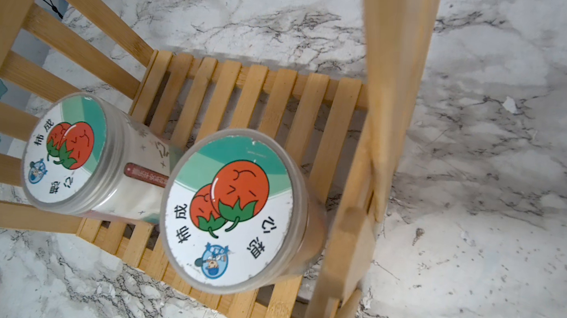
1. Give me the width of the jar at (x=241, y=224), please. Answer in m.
About 0.083m
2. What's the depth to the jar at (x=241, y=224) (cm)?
About 13.9cm
